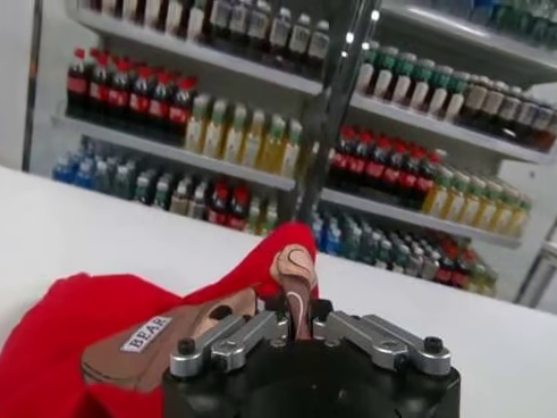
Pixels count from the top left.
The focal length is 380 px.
Checking: how far is pixel [100, 182] from my camera right now in feet? Round it.
4
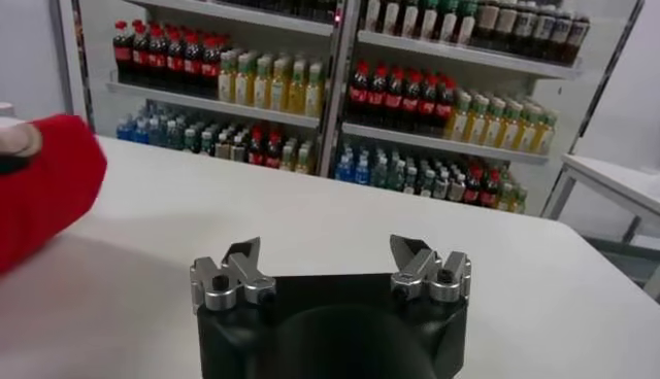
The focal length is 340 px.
Checking: how far is pixel [573, 112] from my camera right now in feet? Round it.
5
